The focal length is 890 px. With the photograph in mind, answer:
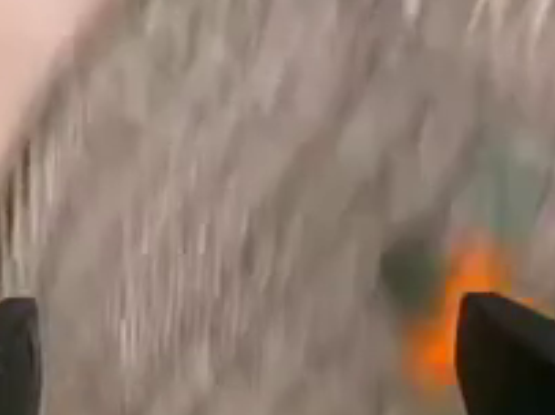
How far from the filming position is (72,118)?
0.392m

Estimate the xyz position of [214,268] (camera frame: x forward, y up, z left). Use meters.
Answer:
(0.366, -0.025, 0.027)

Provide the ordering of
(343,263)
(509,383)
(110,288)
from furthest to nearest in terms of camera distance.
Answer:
(110,288), (343,263), (509,383)

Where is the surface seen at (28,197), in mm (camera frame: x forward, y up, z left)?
(399, 4, 115)

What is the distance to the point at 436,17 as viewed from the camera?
1.105 feet

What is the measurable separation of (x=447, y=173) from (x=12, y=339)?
26.3cm

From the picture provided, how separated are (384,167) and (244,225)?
61 millimetres

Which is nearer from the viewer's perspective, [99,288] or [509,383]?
[509,383]

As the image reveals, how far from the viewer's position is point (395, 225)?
0.341 m

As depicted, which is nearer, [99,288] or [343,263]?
[343,263]

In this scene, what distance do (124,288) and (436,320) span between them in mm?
132

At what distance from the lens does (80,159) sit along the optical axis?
0.391 meters

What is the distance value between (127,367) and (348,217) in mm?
117

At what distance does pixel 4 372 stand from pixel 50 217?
32.0cm

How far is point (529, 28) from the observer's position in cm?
32.5

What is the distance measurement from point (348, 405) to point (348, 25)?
0.480 ft

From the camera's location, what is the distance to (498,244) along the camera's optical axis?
0.328 metres

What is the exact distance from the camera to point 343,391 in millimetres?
347

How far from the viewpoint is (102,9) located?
391mm

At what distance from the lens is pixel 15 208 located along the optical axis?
0.401m

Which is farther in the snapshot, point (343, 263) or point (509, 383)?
point (343, 263)

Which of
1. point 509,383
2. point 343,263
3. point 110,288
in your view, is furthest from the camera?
point 110,288

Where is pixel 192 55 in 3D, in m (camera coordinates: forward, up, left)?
(0.372, 0.064, 0.037)
